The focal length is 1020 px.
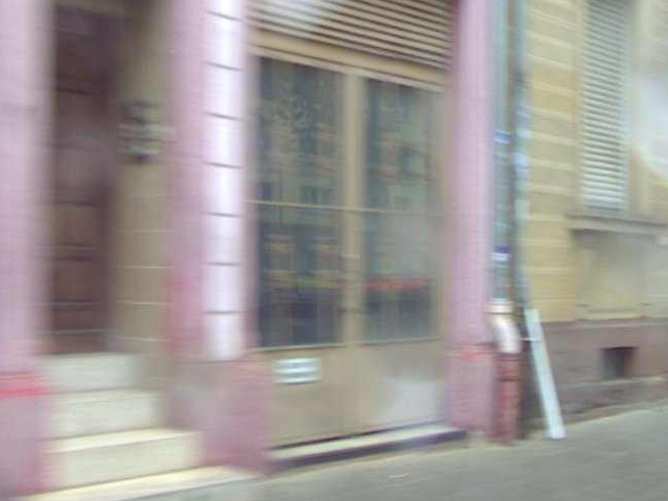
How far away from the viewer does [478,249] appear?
25.8ft

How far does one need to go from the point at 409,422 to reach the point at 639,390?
3046 millimetres

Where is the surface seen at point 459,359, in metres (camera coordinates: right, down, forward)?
(0.91, 0.78, 7.77)

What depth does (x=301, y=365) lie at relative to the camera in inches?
261

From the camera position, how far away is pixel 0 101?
4.79 m

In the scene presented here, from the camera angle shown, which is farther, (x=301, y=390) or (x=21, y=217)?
(x=301, y=390)

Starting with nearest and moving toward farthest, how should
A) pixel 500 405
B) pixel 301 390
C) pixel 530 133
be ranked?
pixel 301 390 < pixel 500 405 < pixel 530 133

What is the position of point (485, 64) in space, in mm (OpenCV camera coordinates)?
(1111, -1343, 7947)

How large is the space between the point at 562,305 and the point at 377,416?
7.55 ft

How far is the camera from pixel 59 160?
233 inches

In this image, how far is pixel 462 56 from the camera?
25.9 ft

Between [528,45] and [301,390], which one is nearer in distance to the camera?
[301,390]

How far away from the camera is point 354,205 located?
7052 millimetres

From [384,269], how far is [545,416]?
2041 millimetres

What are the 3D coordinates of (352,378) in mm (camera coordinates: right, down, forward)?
(109, 841, 7013)

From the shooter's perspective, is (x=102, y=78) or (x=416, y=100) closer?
(x=102, y=78)

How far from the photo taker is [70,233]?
5959 millimetres

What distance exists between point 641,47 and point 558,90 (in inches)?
68.2

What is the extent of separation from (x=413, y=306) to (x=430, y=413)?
0.77m

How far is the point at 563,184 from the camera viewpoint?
8.80 metres

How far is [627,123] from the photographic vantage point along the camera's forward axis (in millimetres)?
10008

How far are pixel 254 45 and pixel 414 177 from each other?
7.43ft

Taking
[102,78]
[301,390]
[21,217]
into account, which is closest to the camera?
[21,217]
